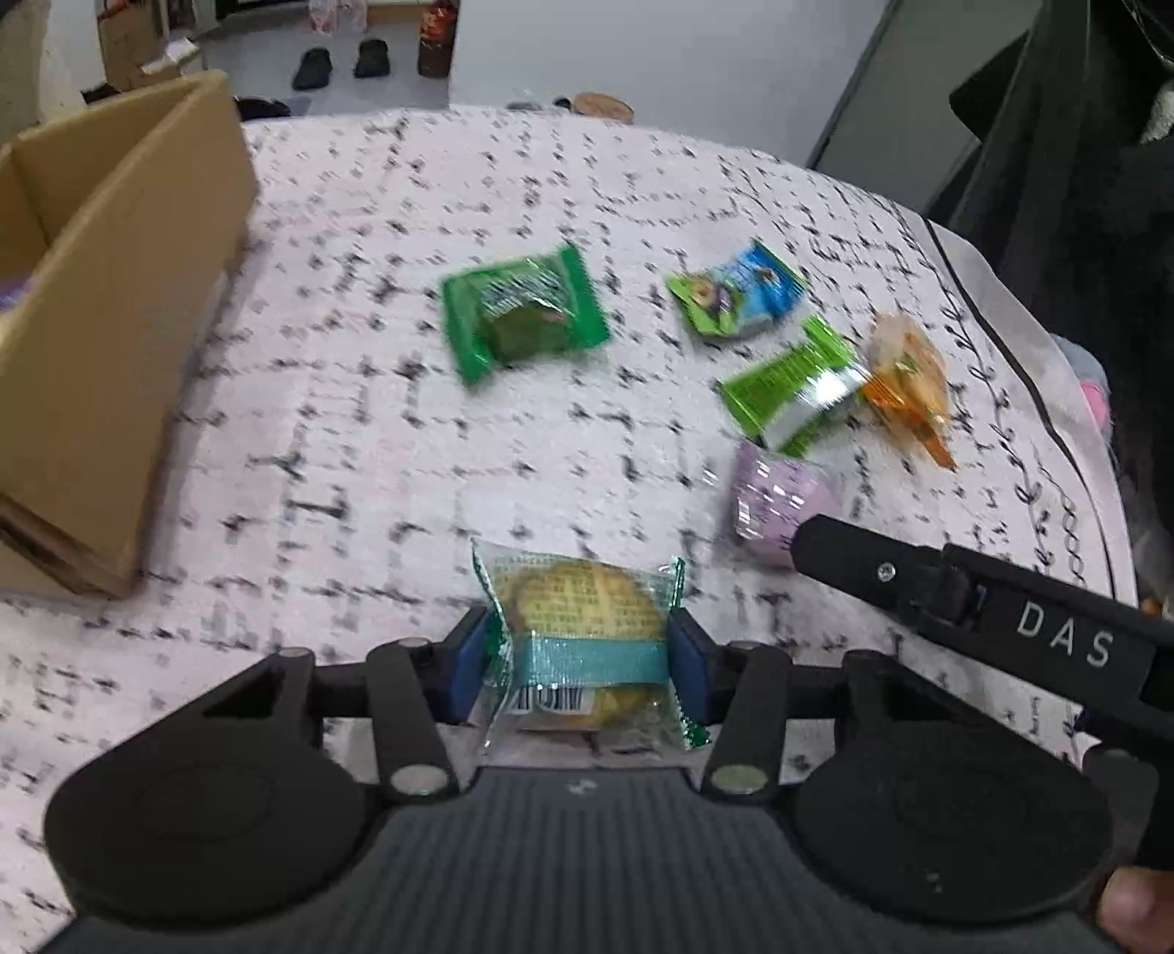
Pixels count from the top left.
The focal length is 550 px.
Question: Range to the dark green packet seen at (507, 312)? A rough figure will do. Answer in a sentence.
Answer: The distance between the lens and the dark green packet seen at (507, 312) is 7 in.

Question: Range to the patterned cloth seen at (336, 472)? A rough figure will do. Answer in a sentence.
Answer: The distance between the lens and the patterned cloth seen at (336, 472) is 7 in.

Question: Range to the blue-green packet seen at (580, 647)? A rough figure will do. Answer in a sentence.
Answer: The distance between the lens and the blue-green packet seen at (580, 647) is 5 in.

Question: Please tell me how long the dark green packet seen at (507, 312) is. A rough figure will do. Answer in a sentence.
Answer: Tip to tip, the dark green packet seen at (507, 312) measures about 2 in.

Question: Estimate the real-world distance between the blue-green packet seen at (580, 647) and the patterned cloth seen at (336, 472). A rough figure will do. Answer in a sentence.
Answer: The Euclidean distance from the blue-green packet seen at (580, 647) to the patterned cloth seen at (336, 472) measures 4 in.

